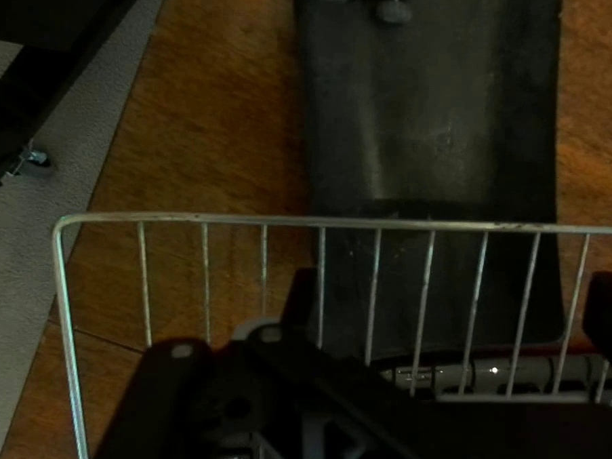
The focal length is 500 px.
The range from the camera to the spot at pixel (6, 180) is 872 mm.
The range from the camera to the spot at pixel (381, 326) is 220 mm.
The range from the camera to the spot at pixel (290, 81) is 203 mm.
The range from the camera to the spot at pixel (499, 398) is 220 mm.
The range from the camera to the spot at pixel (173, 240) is 219 mm.
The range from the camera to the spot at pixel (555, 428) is 84 mm.
